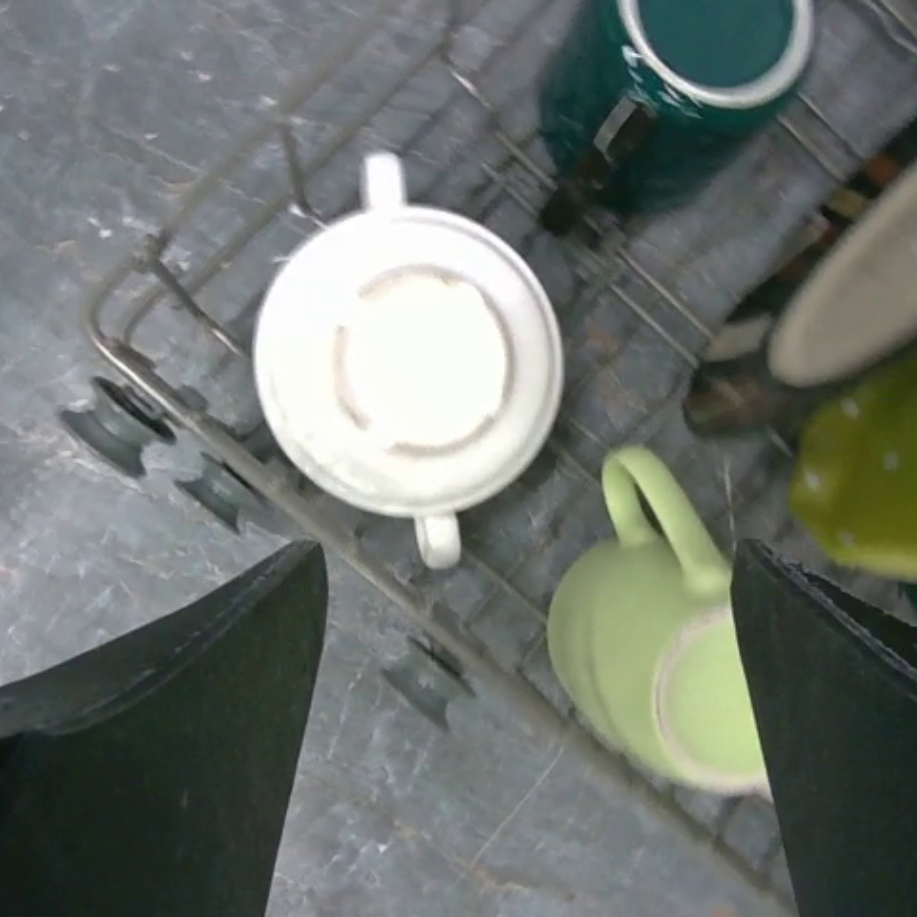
Q1. To list the handle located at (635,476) ahead of the white mug located at (409,352) when naming things across the image from one edge to the other, which edge, right or left, do you begin at?
A) right
B) left
A1. A) right

Q2. If I'm facing the camera, should I look to my left or right of the handle to find the white mug located at (409,352)?
A) right
B) left
A2. A) right

Q3. Scanning this photo from top to bottom, which do you reach first, the light-green mug located at (640,616) or the handle?
A) the light-green mug
B) the handle
A3. B) the handle

Q4. Say the light-green mug located at (640,616) is blown rightward. Does it drift toward the middle or the edge of the image?
A) the edge
B) the middle
A4. A) the edge

